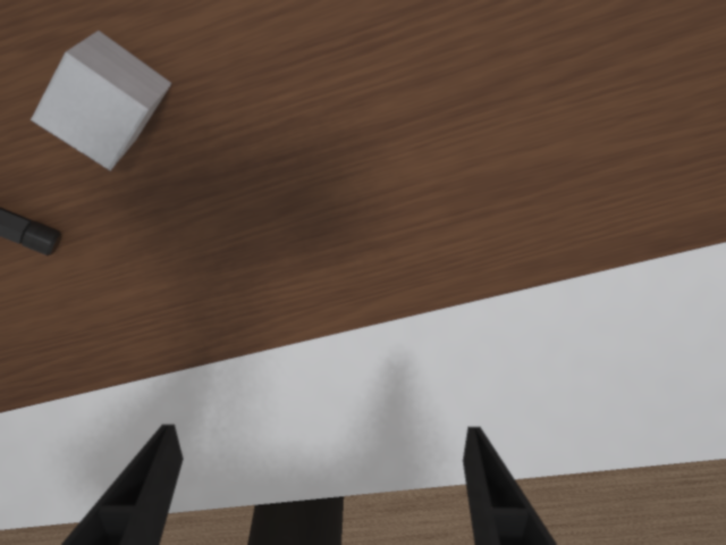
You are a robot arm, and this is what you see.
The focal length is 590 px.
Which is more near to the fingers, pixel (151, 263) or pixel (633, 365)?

pixel (151, 263)

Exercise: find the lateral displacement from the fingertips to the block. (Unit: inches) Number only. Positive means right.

-2.3

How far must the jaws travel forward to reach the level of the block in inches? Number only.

2.3

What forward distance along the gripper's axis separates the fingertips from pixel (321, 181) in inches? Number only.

3.2

